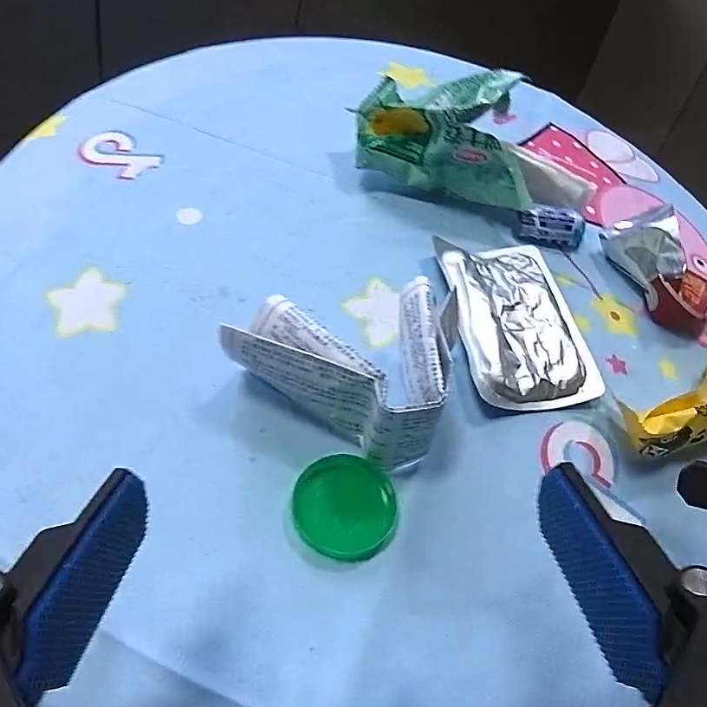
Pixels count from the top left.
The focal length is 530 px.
Edge to edge, the green lid located at <344, 509> spans 38mm.
Depth-wise, of the green lid located at <344, 509> and the table located at <205, 671>, the nearer is the table.
